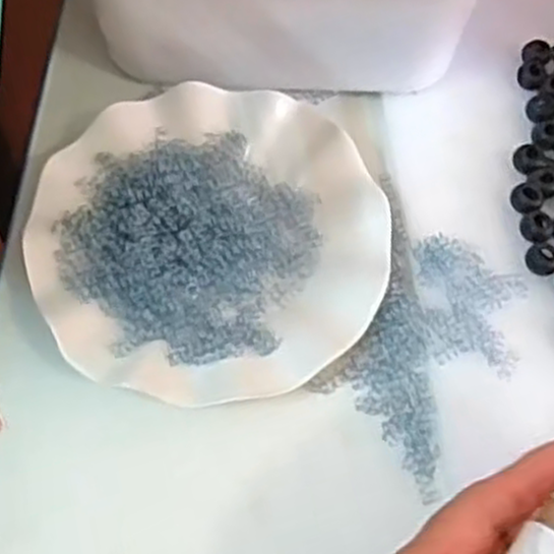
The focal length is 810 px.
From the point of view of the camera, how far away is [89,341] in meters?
0.389

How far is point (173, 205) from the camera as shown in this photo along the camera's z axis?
0.419 meters

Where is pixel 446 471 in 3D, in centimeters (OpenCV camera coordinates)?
(8.0, 9.1, 39.4)

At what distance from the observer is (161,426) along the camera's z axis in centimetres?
39.6

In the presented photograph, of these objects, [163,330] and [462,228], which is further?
[462,228]

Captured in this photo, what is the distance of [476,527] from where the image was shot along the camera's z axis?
30.9cm

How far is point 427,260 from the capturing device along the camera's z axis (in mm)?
430

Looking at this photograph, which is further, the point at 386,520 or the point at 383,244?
the point at 383,244

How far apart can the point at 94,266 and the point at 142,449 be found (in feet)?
0.302

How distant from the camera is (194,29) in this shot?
1.439 ft

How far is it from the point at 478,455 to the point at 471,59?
24.9 centimetres

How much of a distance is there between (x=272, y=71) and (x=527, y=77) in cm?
16.1

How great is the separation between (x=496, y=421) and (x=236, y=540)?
5.33 inches

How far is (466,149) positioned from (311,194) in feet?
0.332

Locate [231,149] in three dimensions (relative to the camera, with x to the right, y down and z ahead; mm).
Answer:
(-26, -73, 458)

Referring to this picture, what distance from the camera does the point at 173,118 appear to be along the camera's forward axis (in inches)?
18.01

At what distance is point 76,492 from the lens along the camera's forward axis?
1.255 ft

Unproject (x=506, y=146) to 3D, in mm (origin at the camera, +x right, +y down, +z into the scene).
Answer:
(136, -77, 474)

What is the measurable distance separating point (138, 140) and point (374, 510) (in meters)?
0.230

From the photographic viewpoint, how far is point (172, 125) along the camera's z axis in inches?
17.97
